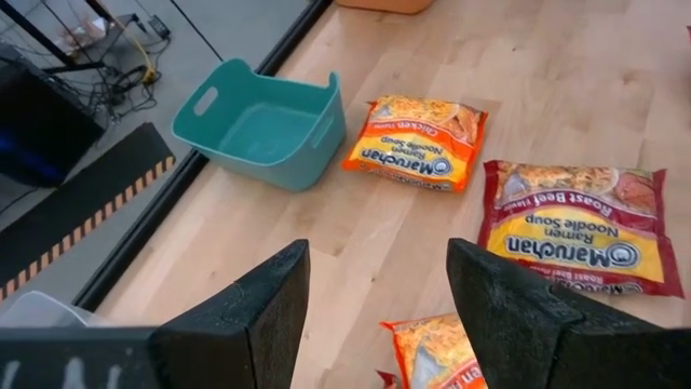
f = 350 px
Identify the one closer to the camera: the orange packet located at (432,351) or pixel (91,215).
orange packet located at (432,351)
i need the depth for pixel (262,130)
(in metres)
0.496
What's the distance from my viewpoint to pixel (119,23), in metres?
2.547
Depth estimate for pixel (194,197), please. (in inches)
18.5
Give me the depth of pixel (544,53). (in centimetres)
43.5
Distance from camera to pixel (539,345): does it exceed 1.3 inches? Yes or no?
yes
